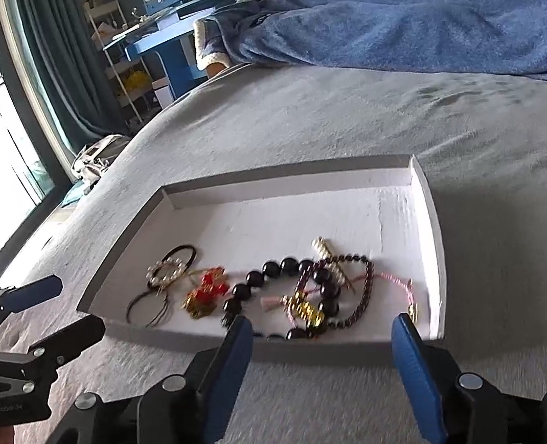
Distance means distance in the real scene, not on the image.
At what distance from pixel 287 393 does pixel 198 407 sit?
0.406 ft

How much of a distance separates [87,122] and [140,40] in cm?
60.2

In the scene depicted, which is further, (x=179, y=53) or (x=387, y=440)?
(x=179, y=53)

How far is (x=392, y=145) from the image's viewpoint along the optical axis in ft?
1.220

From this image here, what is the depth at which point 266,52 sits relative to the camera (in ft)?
2.796

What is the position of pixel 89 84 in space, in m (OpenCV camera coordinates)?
(-1.211, -0.888, 1.633)

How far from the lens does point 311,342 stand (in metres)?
0.158

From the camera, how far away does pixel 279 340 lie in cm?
16.4

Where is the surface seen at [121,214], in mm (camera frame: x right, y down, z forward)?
(-225, -14, 426)

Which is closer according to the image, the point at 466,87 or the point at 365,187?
the point at 365,187

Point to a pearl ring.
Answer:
[167,271]

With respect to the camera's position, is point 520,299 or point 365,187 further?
point 365,187

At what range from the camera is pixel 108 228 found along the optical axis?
40.8 cm

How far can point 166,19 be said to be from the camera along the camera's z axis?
123.9 centimetres

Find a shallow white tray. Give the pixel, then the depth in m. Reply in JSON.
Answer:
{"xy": [272, 212], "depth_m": 0.320}

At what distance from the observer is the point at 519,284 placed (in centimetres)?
17.3

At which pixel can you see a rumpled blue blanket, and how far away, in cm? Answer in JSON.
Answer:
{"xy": [451, 18], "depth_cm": 58.5}

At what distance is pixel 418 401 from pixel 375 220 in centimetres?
20.8

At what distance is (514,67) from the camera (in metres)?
0.527

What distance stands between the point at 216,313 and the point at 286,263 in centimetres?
6.9

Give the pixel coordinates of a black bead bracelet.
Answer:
(272,272)
